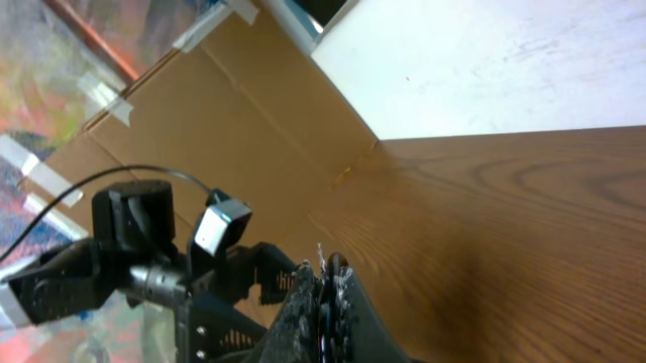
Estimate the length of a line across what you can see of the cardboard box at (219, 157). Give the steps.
Real span ≈ 59.3 cm
Edges: (146, 75), (285, 232)
Span in the image = √((285 - 146)² + (232 - 75)²) = 210 px
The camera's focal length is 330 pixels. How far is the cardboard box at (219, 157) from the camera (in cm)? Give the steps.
Distance = focal length × real span / span in the image = 330 × 59.3 / 210 = 93.2 cm
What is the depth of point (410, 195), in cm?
66.9
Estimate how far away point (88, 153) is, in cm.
85.7
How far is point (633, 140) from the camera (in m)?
0.40
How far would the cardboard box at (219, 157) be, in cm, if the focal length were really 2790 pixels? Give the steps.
Distance = focal length × real span / span in the image = 2790 × 59.3 / 210 = 787.8 cm
